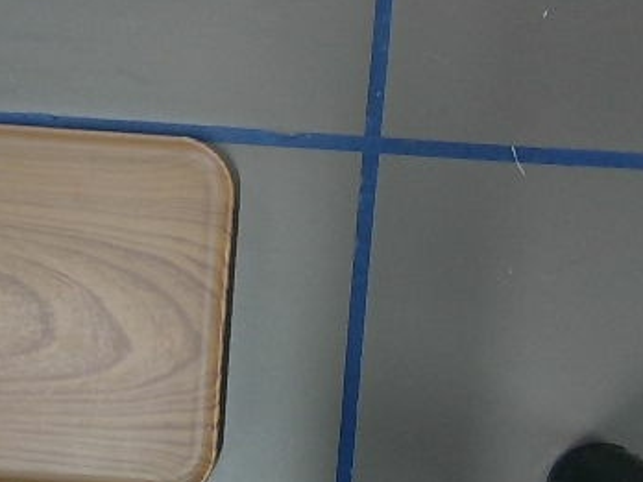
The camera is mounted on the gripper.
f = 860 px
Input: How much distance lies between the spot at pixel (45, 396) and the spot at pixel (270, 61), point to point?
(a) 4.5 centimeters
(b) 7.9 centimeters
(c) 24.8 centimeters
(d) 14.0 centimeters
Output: (c) 24.8 centimeters
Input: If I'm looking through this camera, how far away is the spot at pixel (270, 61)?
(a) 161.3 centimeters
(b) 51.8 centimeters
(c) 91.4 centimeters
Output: (b) 51.8 centimeters
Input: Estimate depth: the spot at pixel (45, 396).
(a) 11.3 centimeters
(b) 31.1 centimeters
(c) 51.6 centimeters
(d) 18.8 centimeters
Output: (c) 51.6 centimeters
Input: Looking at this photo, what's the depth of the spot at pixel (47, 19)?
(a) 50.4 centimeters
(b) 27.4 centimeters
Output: (a) 50.4 centimeters
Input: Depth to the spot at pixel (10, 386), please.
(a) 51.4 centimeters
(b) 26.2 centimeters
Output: (a) 51.4 centimeters
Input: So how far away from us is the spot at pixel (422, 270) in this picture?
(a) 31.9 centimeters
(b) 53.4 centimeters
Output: (b) 53.4 centimeters
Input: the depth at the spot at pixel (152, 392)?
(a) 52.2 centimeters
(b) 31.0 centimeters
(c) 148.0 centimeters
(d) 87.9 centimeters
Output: (a) 52.2 centimeters
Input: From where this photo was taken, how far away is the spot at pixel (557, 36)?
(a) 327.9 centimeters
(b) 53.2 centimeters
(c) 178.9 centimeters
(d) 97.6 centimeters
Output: (b) 53.2 centimeters
